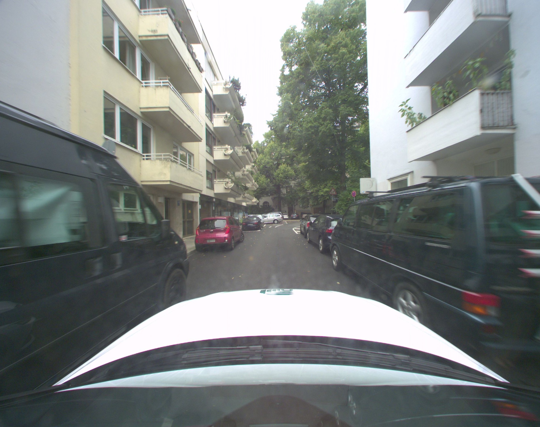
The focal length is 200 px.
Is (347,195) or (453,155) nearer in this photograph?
(453,155)

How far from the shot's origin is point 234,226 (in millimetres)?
8603

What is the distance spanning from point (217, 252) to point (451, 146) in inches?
333

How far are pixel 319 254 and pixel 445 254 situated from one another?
5385mm

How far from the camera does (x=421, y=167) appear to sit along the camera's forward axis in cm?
765

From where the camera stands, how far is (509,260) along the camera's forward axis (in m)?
1.78

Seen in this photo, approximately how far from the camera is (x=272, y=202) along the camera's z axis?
58815 millimetres

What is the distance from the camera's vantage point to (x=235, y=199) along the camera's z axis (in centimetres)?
2536

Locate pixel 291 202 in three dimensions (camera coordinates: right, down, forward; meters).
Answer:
(4.14, -2.30, 45.96)

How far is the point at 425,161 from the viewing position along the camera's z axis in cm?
741

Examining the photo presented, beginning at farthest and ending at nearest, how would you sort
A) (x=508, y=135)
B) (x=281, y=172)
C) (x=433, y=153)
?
(x=281, y=172)
(x=433, y=153)
(x=508, y=135)

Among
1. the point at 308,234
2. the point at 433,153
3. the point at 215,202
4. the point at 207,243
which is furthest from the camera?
the point at 215,202

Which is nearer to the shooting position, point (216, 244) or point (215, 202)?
point (216, 244)

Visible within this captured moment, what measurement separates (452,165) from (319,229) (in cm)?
504

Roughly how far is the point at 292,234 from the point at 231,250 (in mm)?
6207

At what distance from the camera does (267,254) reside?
735 cm

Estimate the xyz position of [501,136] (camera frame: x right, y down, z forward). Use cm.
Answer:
(558, -183, 496)

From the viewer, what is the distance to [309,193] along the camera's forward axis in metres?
44.0

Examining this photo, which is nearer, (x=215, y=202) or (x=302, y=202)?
(x=215, y=202)

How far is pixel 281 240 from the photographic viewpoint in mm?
10872

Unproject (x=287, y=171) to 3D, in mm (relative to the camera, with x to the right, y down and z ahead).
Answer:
(2903, -8437, 42770)

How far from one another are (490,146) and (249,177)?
2393 centimetres

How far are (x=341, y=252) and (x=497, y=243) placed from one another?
11.5 ft
